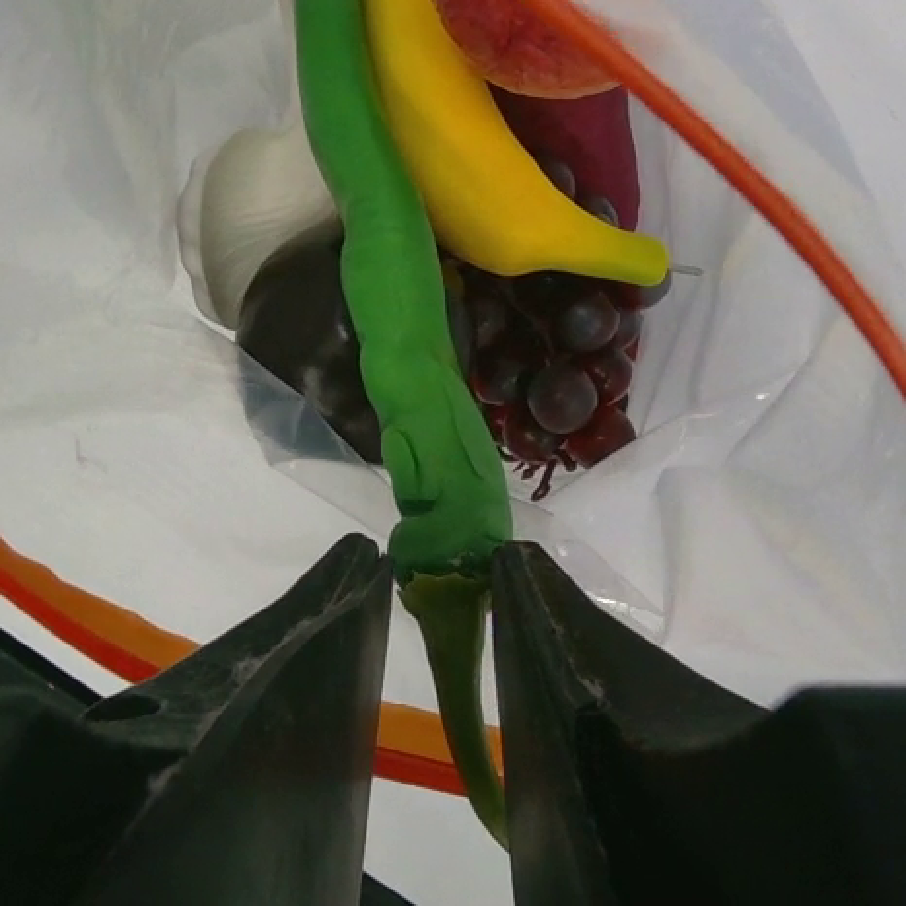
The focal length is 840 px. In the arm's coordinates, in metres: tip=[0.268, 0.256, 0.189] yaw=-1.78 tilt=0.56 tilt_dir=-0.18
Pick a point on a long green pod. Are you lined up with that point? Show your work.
Long green pod: at (444, 467)
Spot straight below the gripper: (438, 538)
Offset right in the image ~ 0.000 m
Offset up in the image ~ 0.012 m
Image right, in the arm's axes = (cos(yaw), sin(yaw)) = (cos(-1.78), sin(-1.78)) = (-0.208, -0.978)
Image up, in the arm's axes = (-sin(yaw), cos(yaw)) = (0.978, -0.208)
Move = offset right * image right + offset up * image up = 0.000 * (-0.208, -0.978) + 0.012 * (0.978, -0.208) = (0.012, -0.002) m
Target = tip + move = (0.268, 0.256) + (0.012, -0.002) = (0.280, 0.254) m
Length of the move = sqrt(0.012**2 + (-0.002)**2) = 0.012 m
Lined up (within 0.02 m)? 0.012 < 0.02, so yes
